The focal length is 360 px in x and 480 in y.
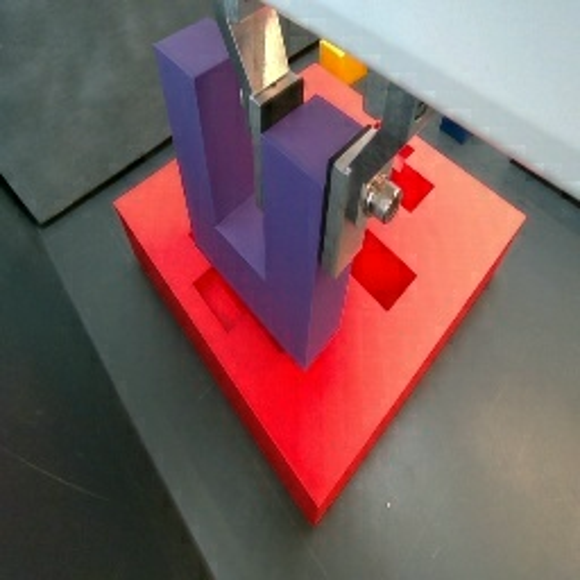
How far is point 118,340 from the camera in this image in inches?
11.32

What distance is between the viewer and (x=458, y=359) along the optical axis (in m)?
0.276

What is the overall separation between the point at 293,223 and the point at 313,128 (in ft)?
0.092

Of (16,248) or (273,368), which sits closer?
(273,368)

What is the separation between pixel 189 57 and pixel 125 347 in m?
0.190

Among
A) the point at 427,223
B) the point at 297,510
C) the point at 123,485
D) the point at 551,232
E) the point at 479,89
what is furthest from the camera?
the point at 551,232

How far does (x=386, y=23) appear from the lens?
0.068m

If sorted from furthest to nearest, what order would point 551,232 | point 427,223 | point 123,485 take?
1. point 551,232
2. point 427,223
3. point 123,485

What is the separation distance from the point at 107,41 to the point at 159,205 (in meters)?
0.181

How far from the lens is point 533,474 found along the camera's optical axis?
237mm

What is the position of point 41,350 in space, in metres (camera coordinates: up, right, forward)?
(-0.027, -0.149, 0.217)

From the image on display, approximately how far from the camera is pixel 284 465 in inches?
7.94

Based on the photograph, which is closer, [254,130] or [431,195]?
[254,130]

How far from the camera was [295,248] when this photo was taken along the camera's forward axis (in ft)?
0.486

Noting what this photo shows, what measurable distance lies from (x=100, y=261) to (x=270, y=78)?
25.5cm

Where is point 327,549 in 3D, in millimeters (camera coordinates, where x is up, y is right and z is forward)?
(-120, 28, 219)

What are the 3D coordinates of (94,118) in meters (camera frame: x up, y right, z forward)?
(0.133, -0.192, 0.358)

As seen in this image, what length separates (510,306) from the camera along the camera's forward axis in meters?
0.297

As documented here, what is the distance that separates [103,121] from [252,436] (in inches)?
11.34

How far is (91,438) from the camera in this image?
0.664 ft

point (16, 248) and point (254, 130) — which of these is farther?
point (16, 248)

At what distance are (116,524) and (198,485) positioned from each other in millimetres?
69

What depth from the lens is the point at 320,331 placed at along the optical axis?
18.5cm
